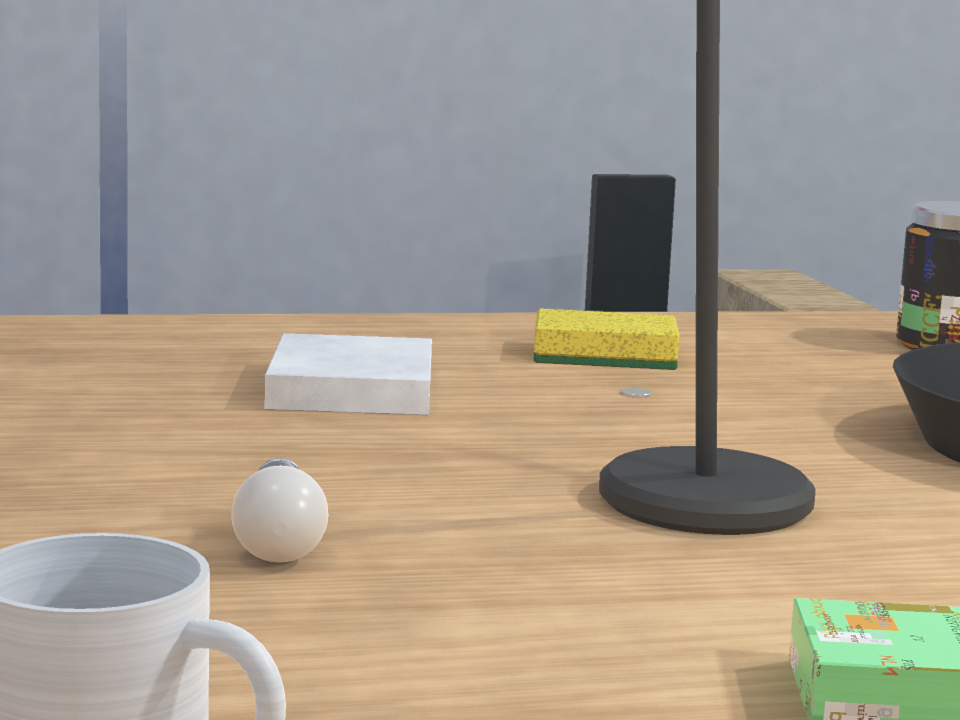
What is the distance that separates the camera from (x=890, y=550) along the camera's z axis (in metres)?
0.936

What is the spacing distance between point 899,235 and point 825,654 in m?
3.771

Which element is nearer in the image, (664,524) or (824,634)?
(824,634)

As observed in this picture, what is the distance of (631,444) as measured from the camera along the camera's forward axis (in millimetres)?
1119

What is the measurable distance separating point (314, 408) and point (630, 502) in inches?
10.99

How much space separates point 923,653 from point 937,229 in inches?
28.97

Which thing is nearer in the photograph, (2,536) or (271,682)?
(271,682)

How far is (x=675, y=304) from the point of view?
4460mm

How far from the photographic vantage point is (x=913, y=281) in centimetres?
141.6

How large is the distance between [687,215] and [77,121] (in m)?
1.553

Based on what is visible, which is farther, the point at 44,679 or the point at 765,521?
the point at 765,521

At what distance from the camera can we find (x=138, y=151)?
4548mm

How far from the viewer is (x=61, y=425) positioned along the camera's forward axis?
110.8 centimetres

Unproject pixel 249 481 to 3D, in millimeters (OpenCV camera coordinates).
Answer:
(-111, 59, 868)

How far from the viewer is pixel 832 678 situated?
2.313ft

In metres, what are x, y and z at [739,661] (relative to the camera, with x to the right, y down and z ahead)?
(0.112, 0.131, 0.779)

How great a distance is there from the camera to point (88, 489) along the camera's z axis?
982 millimetres
